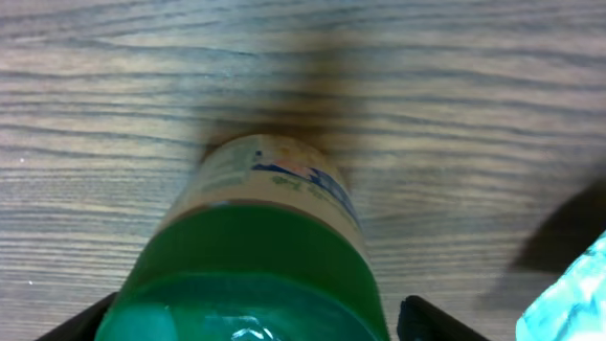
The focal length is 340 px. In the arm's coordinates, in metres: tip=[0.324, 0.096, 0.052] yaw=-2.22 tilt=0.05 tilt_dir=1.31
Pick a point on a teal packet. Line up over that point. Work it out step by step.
Teal packet: pixel (576, 309)
Spot straight below the gripper: (275, 207)
Offset right in the picture ≈ 0.113 m
Offset up in the picture ≈ -0.023 m
Picture right, in the arm's axes = (cos(yaw), sin(yaw)) = (cos(-2.22), sin(-2.22)) = (-0.605, -0.797)
Picture up, in the arm's axes = (-sin(yaw), cos(yaw)) = (0.797, -0.605)
Move = offset right × picture right + offset up × picture up = 0.113 × (-0.605, -0.797) + (-0.023) × (0.797, -0.605) = (-0.087, -0.076) m
Target = tip + move = (0.324, 0.096) + (-0.087, -0.076) = (0.237, 0.020) m
Length of the move = √((-0.087)² + (-0.076)²) = 0.116 m
Lined up before the move (within 0.02 m)? 0.116 ≥ 0.02, so no
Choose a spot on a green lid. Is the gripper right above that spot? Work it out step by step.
Green lid: pixel (251, 282)
Spot straight below the gripper: (275, 207)
Offset right in the picture ≈ -0.003 m
Offset up in the picture ≈ 0.027 m (measured in the arm's xy plane; from this camera angle, the point appears below the landing spot)
Picture right, in the arm's axes = (cos(yaw), sin(yaw)) = (cos(-2.22), sin(-2.22)) = (-0.605, -0.797)
Picture up, in the arm's axes = (-sin(yaw), cos(yaw)) = (0.797, -0.605)
Move = offset right × picture right + offset up × picture up = -0.003 × (-0.605, -0.797) + 0.027 × (0.797, -0.605) = (0.023, -0.014) m
Target = tip + move = (0.324, 0.096) + (0.023, -0.014) = (0.347, 0.082) m
Length of the move = √(0.023² + (-0.014)²) = 0.027 m
Lined up (within 0.02 m)? 0.027 ≥ 0.02, so no
